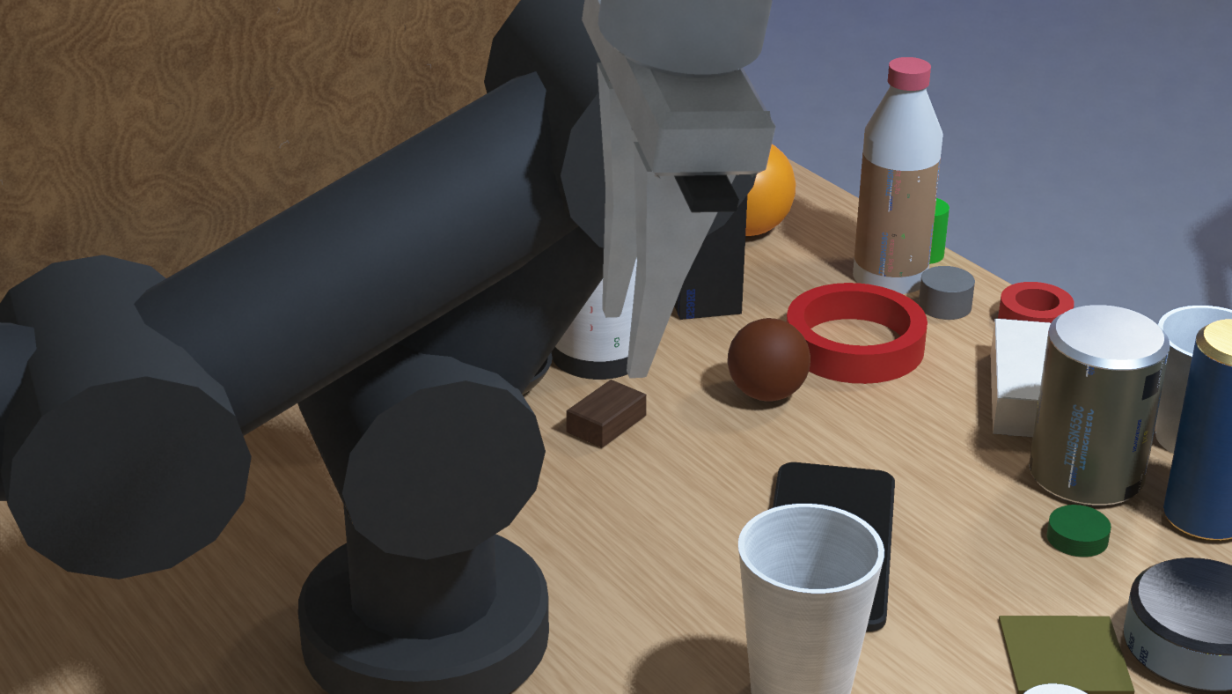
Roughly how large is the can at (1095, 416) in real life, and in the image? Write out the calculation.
Physical span: about 12.6 cm
Endpoints: (1081, 504), (1114, 306)
Apparent span = sqrt((1114 - 1081)^2 + (504 - 306)^2) = 201 px
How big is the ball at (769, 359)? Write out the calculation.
Physical span: about 5.6 cm
Endpoints: (769, 318), (769, 401)
Apparent span = 401 - 318 = 83 px
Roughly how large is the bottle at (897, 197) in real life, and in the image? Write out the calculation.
Physical span: about 17.5 cm
Endpoints: (888, 288), (911, 57)
Apparent span = sqrt((911 - 888)^2 + (288 - 57)^2) = 232 px
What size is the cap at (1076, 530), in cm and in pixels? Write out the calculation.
Physical span: about 3.7 cm
Endpoints: (1048, 525), (1109, 536)
Apparent span = sqrt((1109 - 1048)^2 + (536 - 525)^2) = 62 px
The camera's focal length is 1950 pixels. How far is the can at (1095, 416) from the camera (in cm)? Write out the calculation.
Depth = focal length * physical span / apparent span = 1950 * 12.6 / 201 = 122.2 cm
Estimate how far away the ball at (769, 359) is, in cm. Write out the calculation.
Depth = focal length * physical span / apparent span = 1950 * 5.6 / 83 = 131.6 cm
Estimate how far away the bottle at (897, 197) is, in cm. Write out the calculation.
Depth = focal length * physical span / apparent span = 1950 * 17.5 / 232 = 147.1 cm
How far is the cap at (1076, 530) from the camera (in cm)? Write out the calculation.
Depth = focal length * physical span / apparent span = 1950 * 3.7 / 62 = 116.4 cm
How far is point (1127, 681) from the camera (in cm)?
109.4
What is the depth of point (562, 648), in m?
1.118
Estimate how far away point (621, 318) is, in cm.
134.0
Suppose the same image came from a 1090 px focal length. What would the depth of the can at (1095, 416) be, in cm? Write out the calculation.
Depth = focal length * physical span / apparent span = 1090 * 12.6 / 201 = 68.3 cm
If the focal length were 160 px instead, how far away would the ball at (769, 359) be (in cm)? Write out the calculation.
Depth = focal length * physical span / apparent span = 160 * 5.6 / 83 = 10.8 cm
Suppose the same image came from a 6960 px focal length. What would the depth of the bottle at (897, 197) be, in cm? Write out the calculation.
Depth = focal length * physical span / apparent span = 6960 * 17.5 / 232 = 525.0 cm
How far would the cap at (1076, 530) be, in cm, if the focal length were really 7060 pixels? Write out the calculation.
Depth = focal length * physical span / apparent span = 7060 * 3.7 / 62 = 421.3 cm
